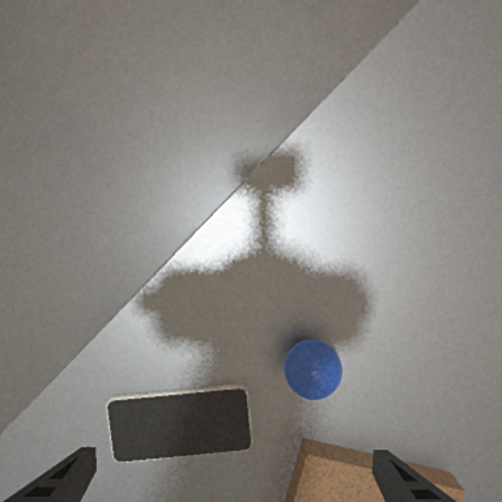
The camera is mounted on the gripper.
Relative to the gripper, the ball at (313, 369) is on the right.
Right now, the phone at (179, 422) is 313 mm from the gripper tips.
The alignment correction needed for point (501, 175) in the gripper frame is 267 mm to the right and 117 mm up.
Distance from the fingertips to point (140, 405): 316 mm.
